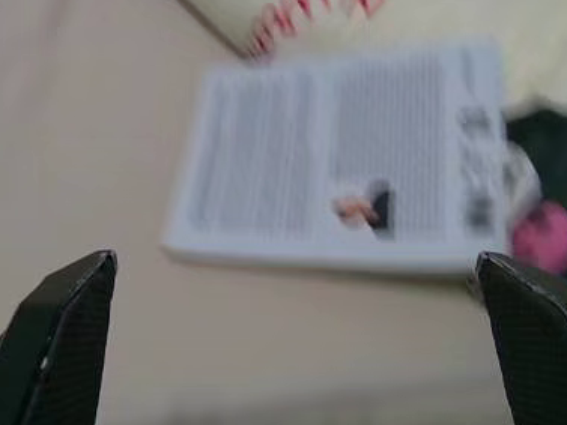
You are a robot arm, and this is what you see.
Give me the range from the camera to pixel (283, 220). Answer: around 0.381 m
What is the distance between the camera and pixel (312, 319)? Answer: around 0.374 m
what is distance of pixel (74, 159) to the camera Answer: around 0.417 m
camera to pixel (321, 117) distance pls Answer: around 0.400 m
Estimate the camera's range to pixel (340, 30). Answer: around 0.415 m
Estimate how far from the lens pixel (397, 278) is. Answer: around 0.388 m
